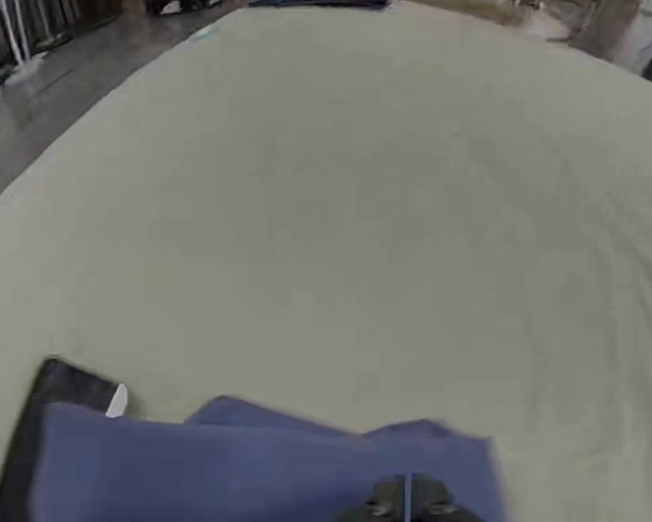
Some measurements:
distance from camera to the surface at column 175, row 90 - 44.4 cm
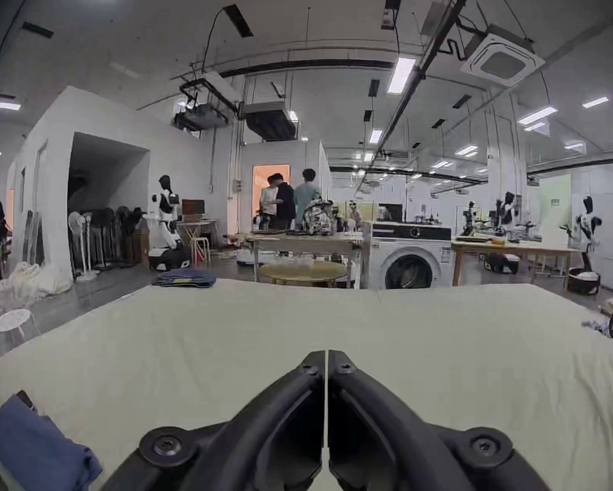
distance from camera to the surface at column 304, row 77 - 571.3 cm
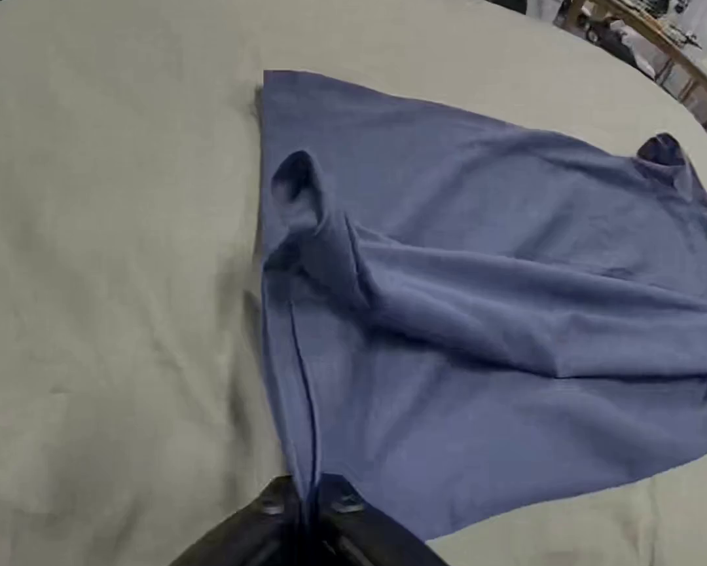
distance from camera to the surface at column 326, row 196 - 20.1 cm
